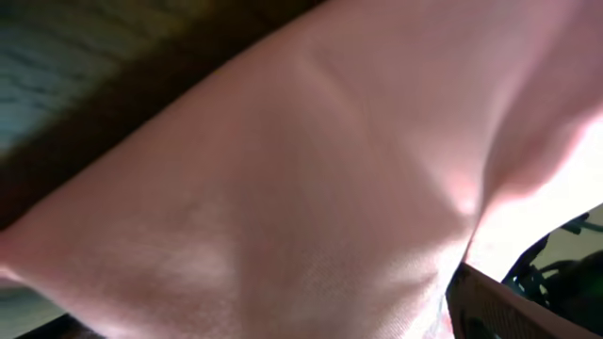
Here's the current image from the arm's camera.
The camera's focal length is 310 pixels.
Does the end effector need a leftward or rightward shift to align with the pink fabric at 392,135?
From what I can see, right.
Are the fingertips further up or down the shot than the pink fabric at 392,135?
The fingertips are further down in the shot.
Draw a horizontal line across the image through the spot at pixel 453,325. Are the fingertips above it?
Yes.
